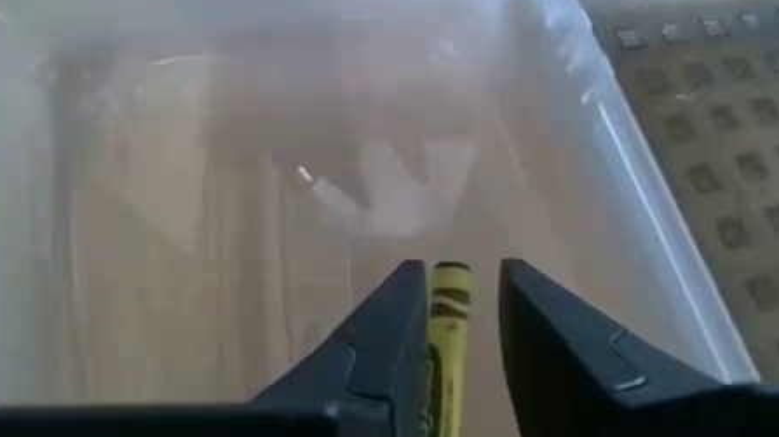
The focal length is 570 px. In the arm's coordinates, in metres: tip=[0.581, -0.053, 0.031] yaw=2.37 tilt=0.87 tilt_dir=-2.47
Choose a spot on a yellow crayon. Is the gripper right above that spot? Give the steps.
Yellow crayon: at (450, 284)
Spot straight below the gripper: (441, 307)
Error right in the picture ≈ 0.003 m
Error up in the picture ≈ 0.006 m
Picture right, in the arm's axes = (cos(yaw), sin(yaw)) = (cos(2.37), sin(2.37)) = (-0.717, 0.697)
Picture up, in the arm's axes = (-sin(yaw), cos(yaw)) = (-0.697, -0.717)
Move = error right · picture right + error up · picture up = 0.003 · (-0.717, 0.697) + 0.006 · (-0.697, -0.717) = (-0.006, -0.002) m
Target = tip + move = (0.581, -0.053) + (-0.006, -0.002) = (0.575, -0.055) m
Distance to move = √((-0.006)² + (-0.002)²) = 0.006 m
Lined up (within 0.02 m)? 0.006 < 0.02, so yes
